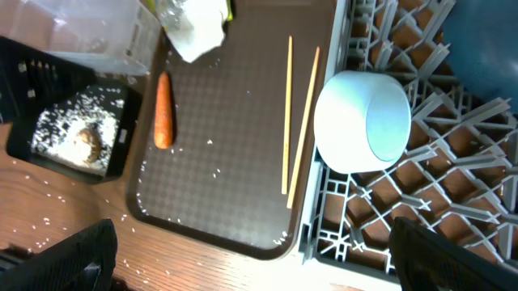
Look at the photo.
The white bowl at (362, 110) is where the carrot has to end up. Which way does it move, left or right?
right
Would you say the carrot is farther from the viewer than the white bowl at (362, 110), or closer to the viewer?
farther
